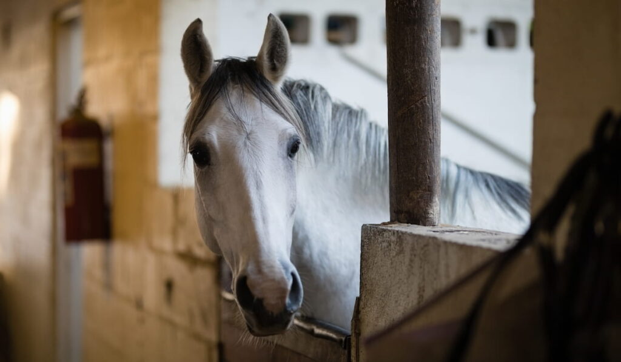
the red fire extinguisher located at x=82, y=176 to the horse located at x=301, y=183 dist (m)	1.58
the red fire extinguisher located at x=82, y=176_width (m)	0.16
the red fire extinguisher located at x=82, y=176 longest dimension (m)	0.57
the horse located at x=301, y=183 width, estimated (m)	0.50
